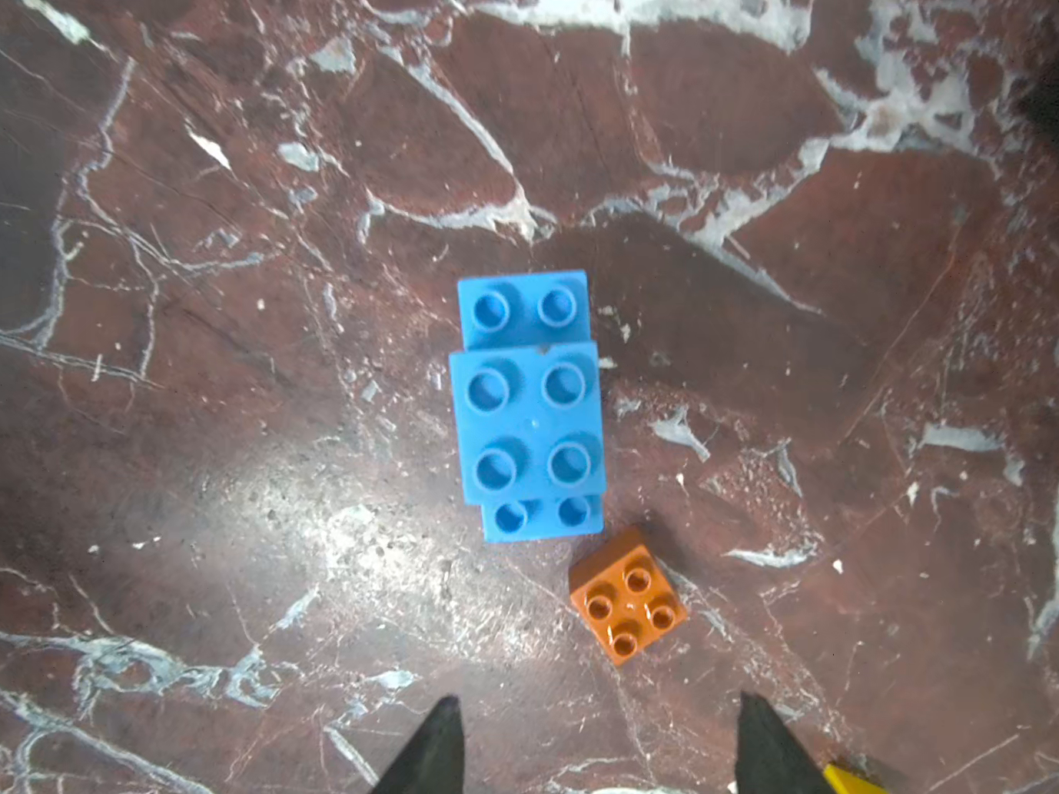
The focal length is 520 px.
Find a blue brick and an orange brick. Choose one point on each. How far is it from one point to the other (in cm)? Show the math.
Blue brick: at (516, 310), depth ≈ 12.7 cm
Orange brick: at (629, 605), depth ≈ 18.5 cm
Difference in the image plane ≈ 9.1 cm
Depth difference = 18.5 - 12.7 = 5.8 cm
Straight-line distance = √(difference in the image plane² + depth difference²) = √(9.1² + 5.8²) = 10.8 cm
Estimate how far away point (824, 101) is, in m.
0.182
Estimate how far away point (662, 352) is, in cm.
19.1
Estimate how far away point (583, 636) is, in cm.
20.6
